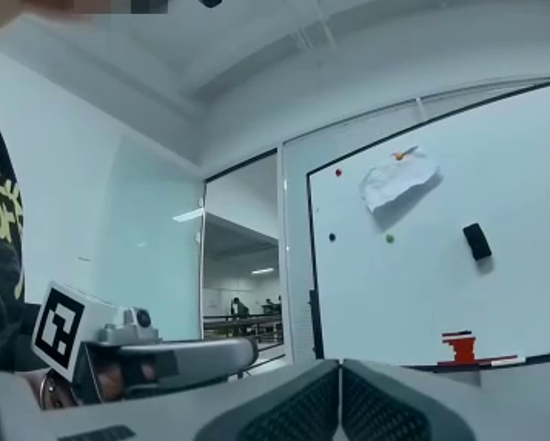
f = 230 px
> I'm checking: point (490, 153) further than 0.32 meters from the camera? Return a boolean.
True
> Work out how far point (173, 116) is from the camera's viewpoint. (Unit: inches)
Roughly 97.0 inches from the viewpoint.
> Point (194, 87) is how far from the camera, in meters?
2.501 meters from the camera.
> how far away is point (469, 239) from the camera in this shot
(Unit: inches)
Close to 20.3 inches.
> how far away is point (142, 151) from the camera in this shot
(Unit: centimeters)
Somewhere near 190.9 centimeters.
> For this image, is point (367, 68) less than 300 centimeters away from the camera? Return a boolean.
True
